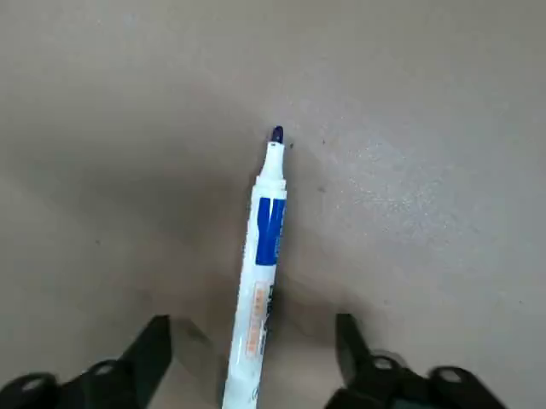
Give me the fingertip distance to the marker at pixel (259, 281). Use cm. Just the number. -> 2.8
